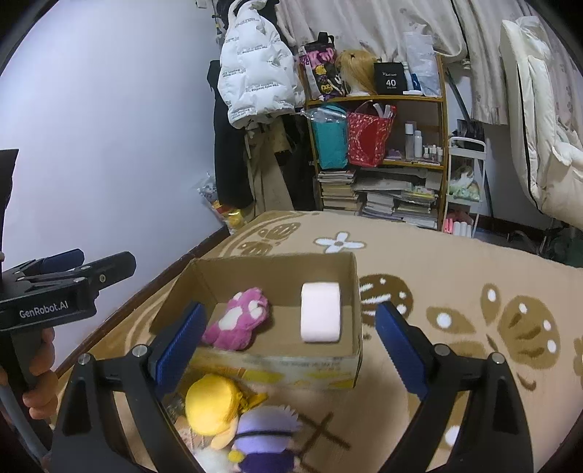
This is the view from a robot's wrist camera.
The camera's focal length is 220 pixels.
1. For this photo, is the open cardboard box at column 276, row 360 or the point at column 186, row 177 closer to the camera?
The open cardboard box at column 276, row 360 is closest.
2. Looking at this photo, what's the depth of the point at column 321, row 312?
Looks like 272 mm.
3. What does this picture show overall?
A black gripper reaches over a bed in a cluttered room, where an open cardboard box and some soft toys sit on a patterned cover.
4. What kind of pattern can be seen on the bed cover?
It has brown rounded patches and a white flower shape on a beige background.
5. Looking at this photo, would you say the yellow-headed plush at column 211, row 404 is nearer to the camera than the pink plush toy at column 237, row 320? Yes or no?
yes
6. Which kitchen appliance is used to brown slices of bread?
A toaster
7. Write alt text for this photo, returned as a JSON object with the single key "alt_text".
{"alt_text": "A black gripper above a bed with soft toys and an open cardboard box, with hanging clothes and a crowded shelf behind"}
